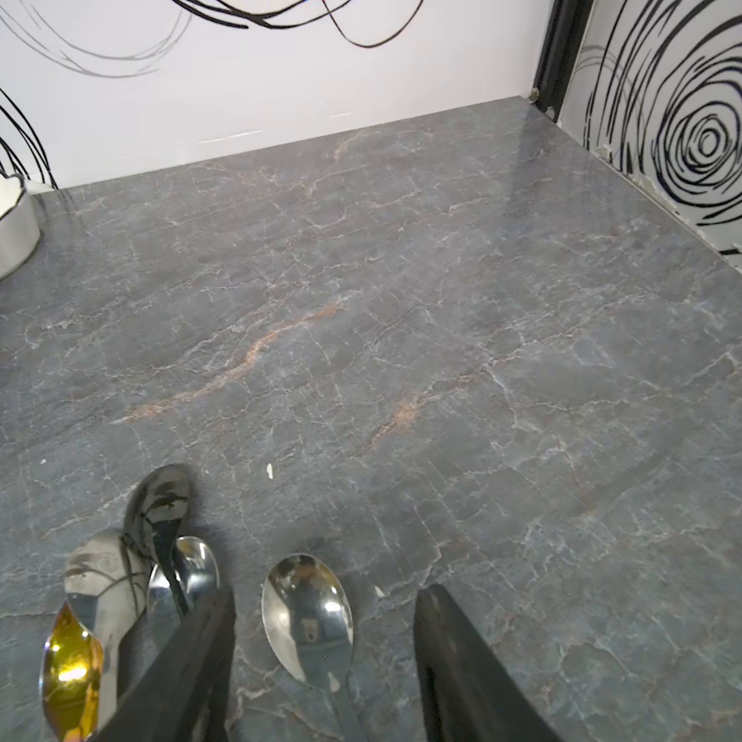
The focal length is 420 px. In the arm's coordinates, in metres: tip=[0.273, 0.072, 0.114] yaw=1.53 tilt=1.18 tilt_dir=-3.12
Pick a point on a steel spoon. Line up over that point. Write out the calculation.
Steel spoon: pixel (307, 616)
Where the gripper would land: (362, 675)
Gap right in the picture: about -0.022 m
Gap up in the picture: about 0.018 m
Picture right, in the arm's axes = (cos(yaw), sin(yaw)) = (cos(1.53), sin(1.53)) = (0.041, 0.999)
Picture up, in the arm's axes = (-sin(yaw), cos(yaw)) = (-0.999, 0.041)
Move = gap right * picture right + gap up * picture up = -0.022 * (0.041, 0.999) + 0.018 * (-0.999, 0.041) = (-0.019, -0.021) m
New position = tip + move = (0.273, 0.072) + (-0.019, -0.021) = (0.254, 0.051) m
Length of the move = sqrt((-0.019)^2 + (-0.021)^2) = 0.028 m
Lined up before moving (within 0.02 m)? 0.028 >= 0.02, so no
